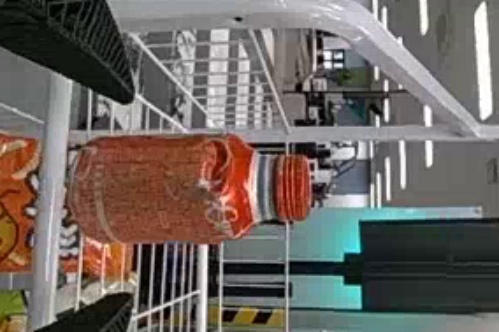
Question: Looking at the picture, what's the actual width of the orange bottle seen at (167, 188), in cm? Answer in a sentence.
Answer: The width across the orange bottle seen at (167, 188) works out to 5.8 cm.

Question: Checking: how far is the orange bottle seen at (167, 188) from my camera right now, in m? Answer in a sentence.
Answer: Relative to the camera, the orange bottle seen at (167, 188) sits at a depth of 0.198 m.

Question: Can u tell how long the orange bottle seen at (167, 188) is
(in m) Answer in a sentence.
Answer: A ruler laid along the orange bottle seen at (167, 188) would read about 0.129 m.

